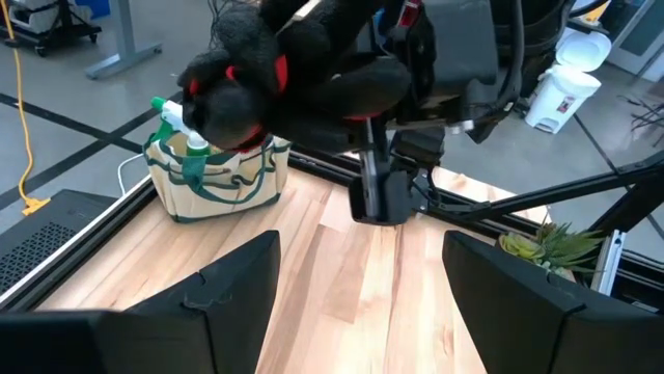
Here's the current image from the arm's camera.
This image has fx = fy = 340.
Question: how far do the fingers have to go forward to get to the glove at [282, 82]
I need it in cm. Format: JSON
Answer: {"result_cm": 7.0}

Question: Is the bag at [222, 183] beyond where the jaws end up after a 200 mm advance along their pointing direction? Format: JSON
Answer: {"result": true}

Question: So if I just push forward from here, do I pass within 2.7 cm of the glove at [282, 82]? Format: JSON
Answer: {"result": false}

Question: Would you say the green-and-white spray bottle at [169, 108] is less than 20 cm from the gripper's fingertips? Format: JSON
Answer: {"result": false}

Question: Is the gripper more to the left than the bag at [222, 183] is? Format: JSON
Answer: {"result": false}

